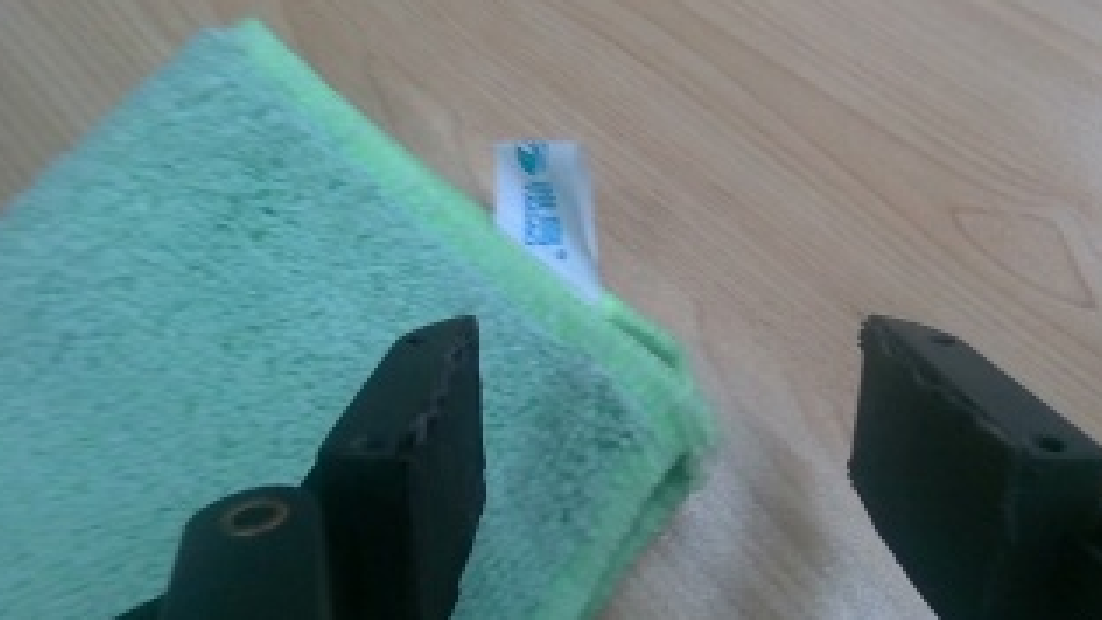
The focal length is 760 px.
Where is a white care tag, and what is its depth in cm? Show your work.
Pixel: (547, 194)
Opposite edges: (499, 224), (593, 217)
Size in pixels = sqrt((593 - 499)^2 + (224 - 217)^2) = 94 px
Real size ≈ 1.9 cm
Distance = focal length * real size / size in pixels = 760 * 1.9 / 94 = 15.4 cm
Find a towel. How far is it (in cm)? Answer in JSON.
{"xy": [117, 369], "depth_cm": 13.7}
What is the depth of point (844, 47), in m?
0.170
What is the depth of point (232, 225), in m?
0.148
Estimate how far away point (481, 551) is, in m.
0.109
